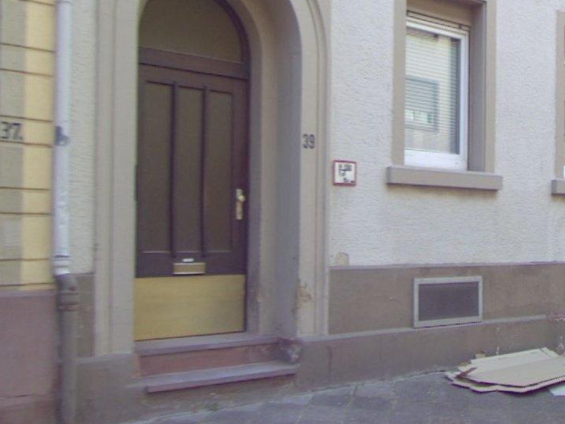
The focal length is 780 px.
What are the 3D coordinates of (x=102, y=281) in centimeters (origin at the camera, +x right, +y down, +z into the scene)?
(-117, 44, 535)

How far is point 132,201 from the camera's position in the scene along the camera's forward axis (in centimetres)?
584

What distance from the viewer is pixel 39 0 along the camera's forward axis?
205 inches

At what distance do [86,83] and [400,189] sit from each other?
2.80 m

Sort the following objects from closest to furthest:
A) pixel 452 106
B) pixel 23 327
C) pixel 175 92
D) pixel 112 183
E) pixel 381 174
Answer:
pixel 23 327 < pixel 112 183 < pixel 175 92 < pixel 381 174 < pixel 452 106

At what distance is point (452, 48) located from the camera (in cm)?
763

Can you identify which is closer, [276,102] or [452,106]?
[276,102]

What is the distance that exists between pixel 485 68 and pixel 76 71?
3.94 metres

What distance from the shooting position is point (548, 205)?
7.94 metres

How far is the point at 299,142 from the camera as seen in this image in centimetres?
627

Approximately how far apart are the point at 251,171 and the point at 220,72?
0.81 metres

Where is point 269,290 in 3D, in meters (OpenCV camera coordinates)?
(-0.09, 0.62, 6.49)

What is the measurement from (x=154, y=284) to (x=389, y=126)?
7.71 feet

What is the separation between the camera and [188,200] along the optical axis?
631 cm

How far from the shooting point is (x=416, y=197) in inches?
273

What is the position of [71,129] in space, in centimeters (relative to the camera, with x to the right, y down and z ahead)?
(-135, -52, 530)

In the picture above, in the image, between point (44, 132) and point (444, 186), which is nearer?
point (44, 132)

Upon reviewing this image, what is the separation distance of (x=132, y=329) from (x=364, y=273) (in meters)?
1.93

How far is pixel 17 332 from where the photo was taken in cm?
505

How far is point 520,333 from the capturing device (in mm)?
7543

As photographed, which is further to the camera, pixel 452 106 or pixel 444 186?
pixel 452 106

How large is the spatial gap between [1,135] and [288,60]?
2.35 meters

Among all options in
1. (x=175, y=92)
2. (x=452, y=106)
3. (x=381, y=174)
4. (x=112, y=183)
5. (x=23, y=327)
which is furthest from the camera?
(x=452, y=106)
